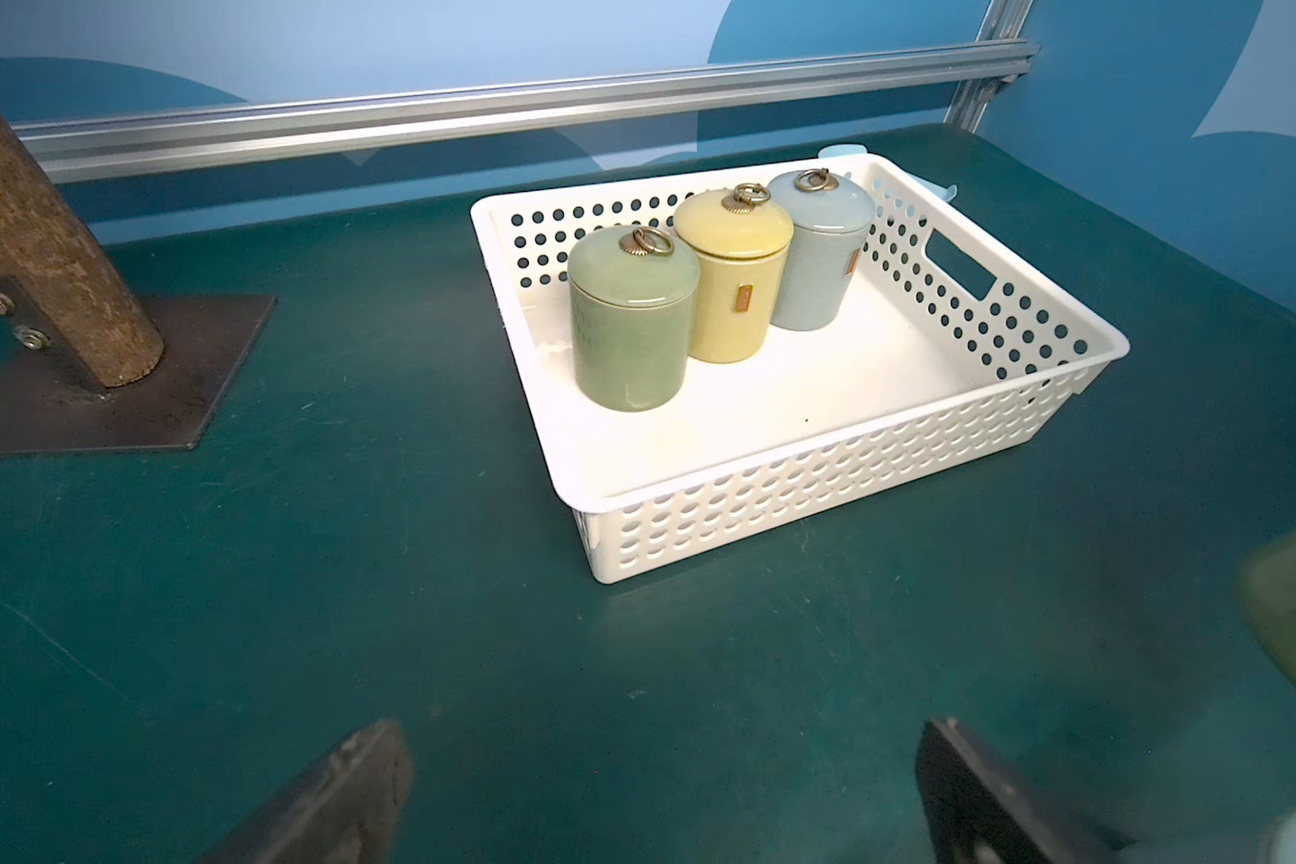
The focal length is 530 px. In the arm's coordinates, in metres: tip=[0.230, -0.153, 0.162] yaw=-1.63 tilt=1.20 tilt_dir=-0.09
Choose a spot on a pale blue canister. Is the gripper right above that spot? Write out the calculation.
Pale blue canister: pixel (830, 206)
Where the gripper would land: (637, 847)
Offset right in the image ≈ 0.118 m
Offset up in the image ≈ 0.316 m
Image right, in the arm's axes = (cos(yaw), sin(yaw)) = (cos(-1.63), sin(-1.63)) = (-0.059, -0.998)
Image up, in the arm's axes = (-sin(yaw), cos(yaw)) = (0.998, -0.059)
Move = offset right * image right + offset up * image up = 0.118 * (-0.059, -0.998) + 0.316 * (0.998, -0.059) = (0.308, -0.136) m
Target = tip + move = (0.230, -0.153) + (0.308, -0.136) = (0.538, -0.289) m
Length of the move = sqrt(0.308^2 + (-0.136)^2) = 0.337 m
Lined up (within 0.02 m)? 0.337 >= 0.02, so no
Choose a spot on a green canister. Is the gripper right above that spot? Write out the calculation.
Green canister: pixel (634, 273)
Where the gripper would land: (637, 847)
Offset right in the image ≈ -0.011 m
Offset up in the image ≈ 0.234 m
Image right, in the arm's axes = (cos(yaw), sin(yaw)) = (cos(-1.63), sin(-1.63)) = (-0.059, -0.998)
Image up, in the arm's axes = (-sin(yaw), cos(yaw)) = (0.998, -0.059)
Move = offset right * image right + offset up * image up = -0.011 * (-0.059, -0.998) + 0.234 * (0.998, -0.059) = (0.234, -0.003) m
Target = tip + move = (0.230, -0.153) + (0.234, -0.003) = (0.464, -0.156) m
Length of the move = sqrt(0.234^2 + (-0.003)^2) = 0.234 m
Lined up (within 0.02 m)? 0.234 >= 0.02, so no
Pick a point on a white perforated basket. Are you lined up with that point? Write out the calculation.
White perforated basket: pixel (734, 472)
Where the gripper would land: (637, 847)
Offset right in the image ≈ 0.038 m
Offset up in the image ≈ 0.120 m
Image right, in the arm's axes = (cos(yaw), sin(yaw)) = (cos(-1.63), sin(-1.63)) = (-0.059, -0.998)
Image up, in the arm's axes = (-sin(yaw), cos(yaw)) = (0.998, -0.059)
Move = offset right * image right + offset up * image up = 0.038 * (-0.059, -0.998) + 0.120 * (0.998, -0.059) = (0.118, -0.045) m
Target = tip + move = (0.230, -0.153) + (0.118, -0.045) = (0.348, -0.198) m
Length of the move = sqrt(0.118^2 + (-0.045)^2) = 0.126 m
Lined up (within 0.02 m)? 0.126 >= 0.02, so no
